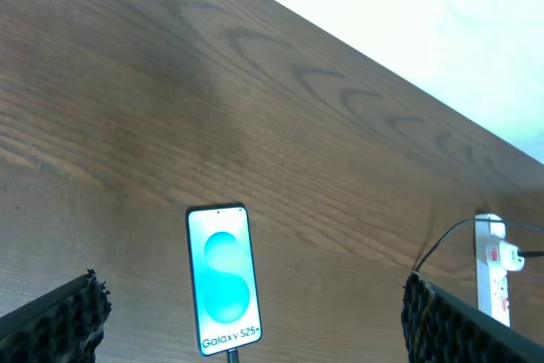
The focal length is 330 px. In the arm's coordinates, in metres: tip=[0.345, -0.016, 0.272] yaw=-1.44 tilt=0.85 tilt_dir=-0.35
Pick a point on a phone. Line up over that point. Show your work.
Phone: pixel (221, 253)
Going straight down, the gripper lands at: (127, 277)
Error right in the image ≈ 0.096 m
Error up in the image ≈ 0.028 m
Image right, in the arm's axes = (cos(yaw), sin(yaw)) = (cos(-1.44), sin(-1.44)) = (0.130, -0.991)
Image up, in the arm's axes = (-sin(yaw), cos(yaw)) = (0.991, 0.130)
Move = error right × image right + error up × image up = 0.096 × (0.130, -0.991) + 0.028 × (0.991, 0.130) = (0.040, -0.091) m
Target = tip + move = (0.345, -0.016) + (0.040, -0.091) = (0.385, -0.107) m
Length of the move = √(0.040² + (-0.091)²) = 0.099 m
Lined up before moving (within 0.02 m)? 0.099 ≥ 0.02, so no
